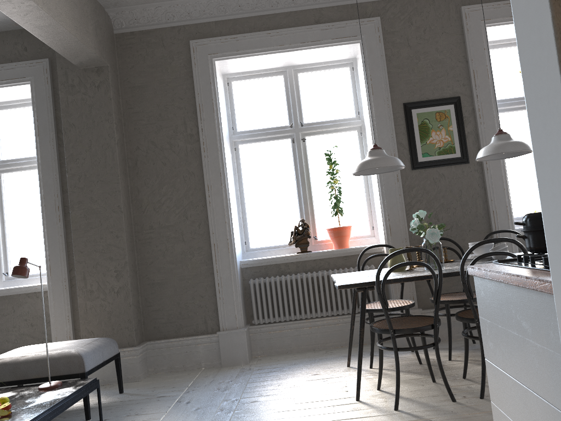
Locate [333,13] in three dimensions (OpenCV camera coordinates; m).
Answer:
(0.30, -1.82, 4.49)

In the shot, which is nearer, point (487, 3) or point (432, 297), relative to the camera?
point (432, 297)

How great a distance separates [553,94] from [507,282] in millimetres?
693

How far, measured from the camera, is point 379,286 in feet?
9.27

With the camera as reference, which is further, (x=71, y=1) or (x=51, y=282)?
(x=51, y=282)

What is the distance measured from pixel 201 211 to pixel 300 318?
1.36 metres

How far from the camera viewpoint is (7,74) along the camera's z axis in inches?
177

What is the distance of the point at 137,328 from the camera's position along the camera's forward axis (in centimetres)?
425

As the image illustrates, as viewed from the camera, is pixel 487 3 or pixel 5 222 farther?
pixel 5 222

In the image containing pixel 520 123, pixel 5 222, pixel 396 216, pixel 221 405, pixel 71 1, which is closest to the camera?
pixel 221 405

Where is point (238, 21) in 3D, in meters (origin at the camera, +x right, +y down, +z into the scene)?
(-0.59, -1.75, 4.51)

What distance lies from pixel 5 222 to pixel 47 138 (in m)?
1.08

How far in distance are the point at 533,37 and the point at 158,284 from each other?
12.8 ft

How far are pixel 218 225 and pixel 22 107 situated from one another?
2.45 m

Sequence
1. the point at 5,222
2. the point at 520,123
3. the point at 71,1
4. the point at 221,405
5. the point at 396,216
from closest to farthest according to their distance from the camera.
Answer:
the point at 221,405
the point at 71,1
the point at 396,216
the point at 5,222
the point at 520,123

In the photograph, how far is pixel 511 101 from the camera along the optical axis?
4.80 meters

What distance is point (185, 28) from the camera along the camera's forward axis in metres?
4.52

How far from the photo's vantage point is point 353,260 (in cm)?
457

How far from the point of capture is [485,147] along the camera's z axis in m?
3.40

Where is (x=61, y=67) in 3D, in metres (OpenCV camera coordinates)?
(-2.14, -1.27, 4.32)

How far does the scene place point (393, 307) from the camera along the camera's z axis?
3.65 meters

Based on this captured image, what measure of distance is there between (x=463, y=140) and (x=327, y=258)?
5.37ft

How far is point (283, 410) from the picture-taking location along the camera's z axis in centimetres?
299
